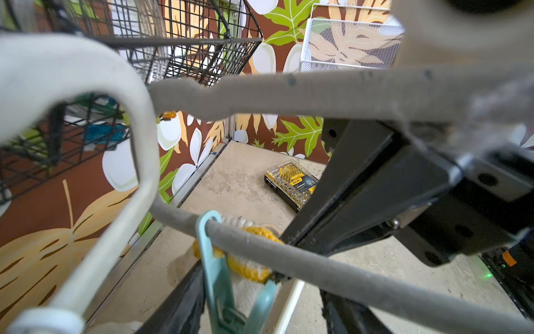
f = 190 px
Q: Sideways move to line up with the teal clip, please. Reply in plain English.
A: The sideways correction needed to align the end effector with the teal clip is 21 mm to the left.
